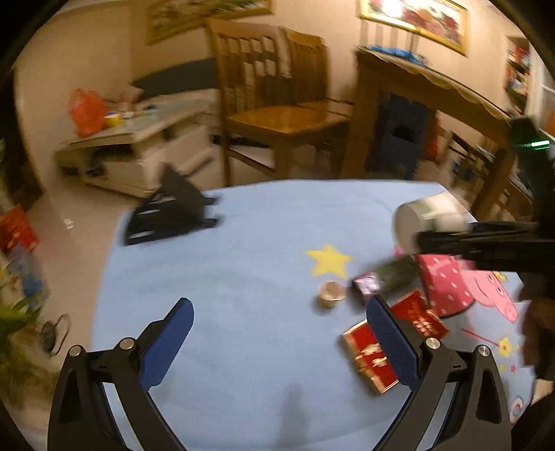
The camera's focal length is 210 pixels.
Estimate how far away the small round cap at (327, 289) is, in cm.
19.3
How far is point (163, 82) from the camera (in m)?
1.841
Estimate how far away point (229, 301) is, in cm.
19.1
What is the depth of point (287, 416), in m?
0.120
